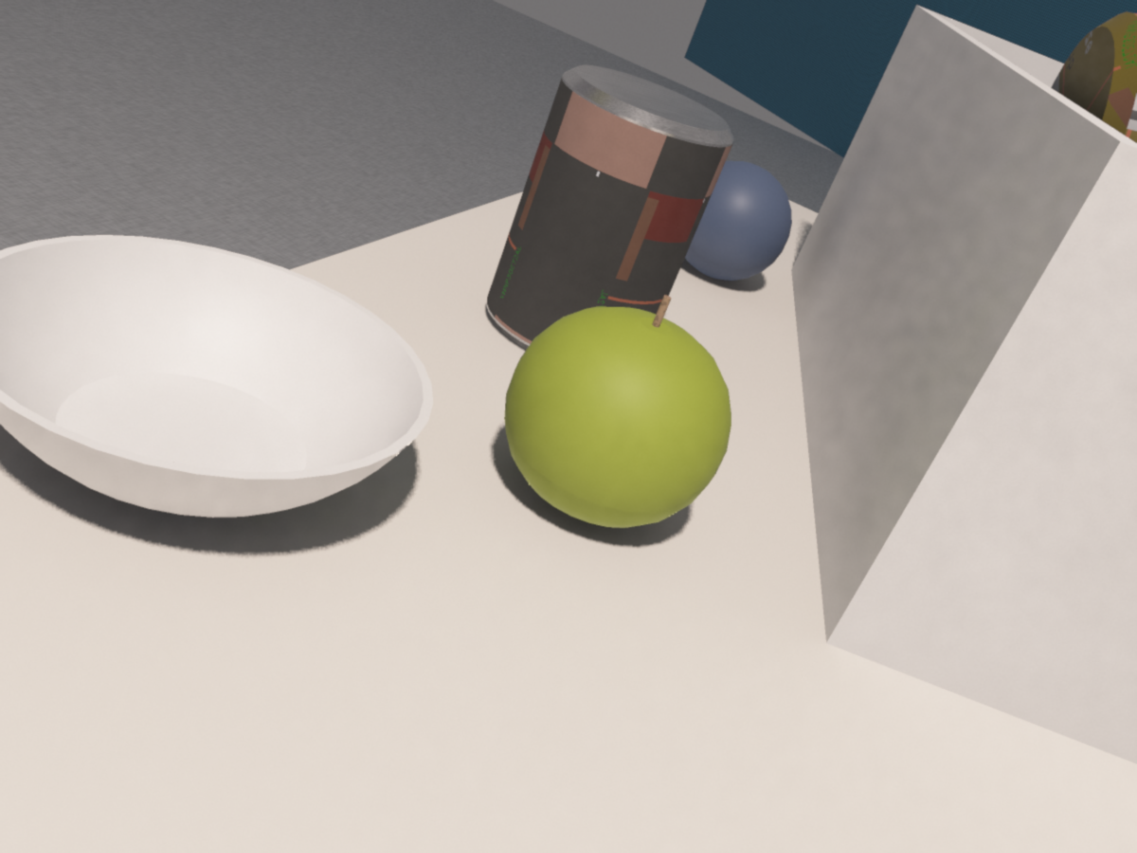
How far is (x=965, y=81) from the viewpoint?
46.0cm

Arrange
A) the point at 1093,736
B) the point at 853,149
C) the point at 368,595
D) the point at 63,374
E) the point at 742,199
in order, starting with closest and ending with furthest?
the point at 368,595
the point at 63,374
the point at 1093,736
the point at 742,199
the point at 853,149

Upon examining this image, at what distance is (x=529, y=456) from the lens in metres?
0.346

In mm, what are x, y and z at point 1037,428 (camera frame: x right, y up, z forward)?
(133, -1, 316)

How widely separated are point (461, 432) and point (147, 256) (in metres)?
0.118

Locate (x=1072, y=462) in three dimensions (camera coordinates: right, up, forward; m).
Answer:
(0.144, -0.010, 0.319)

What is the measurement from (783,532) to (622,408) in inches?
4.41

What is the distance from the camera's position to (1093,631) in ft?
1.118

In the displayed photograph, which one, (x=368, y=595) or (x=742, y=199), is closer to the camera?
(x=368, y=595)

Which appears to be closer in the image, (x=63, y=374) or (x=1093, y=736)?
(x=63, y=374)

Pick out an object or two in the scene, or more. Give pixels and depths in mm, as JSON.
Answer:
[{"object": "can", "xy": [606, 201], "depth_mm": 432}, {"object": "bowl", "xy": [198, 375], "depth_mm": 357}]

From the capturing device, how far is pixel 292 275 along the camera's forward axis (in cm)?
36.8

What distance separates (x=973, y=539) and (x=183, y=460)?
0.232 m

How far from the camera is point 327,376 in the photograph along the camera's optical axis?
36.0 centimetres

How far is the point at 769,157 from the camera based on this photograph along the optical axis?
168.58 inches

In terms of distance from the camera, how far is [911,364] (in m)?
0.382

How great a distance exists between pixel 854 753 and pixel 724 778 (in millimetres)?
48

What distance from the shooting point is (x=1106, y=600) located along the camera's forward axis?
33.6cm
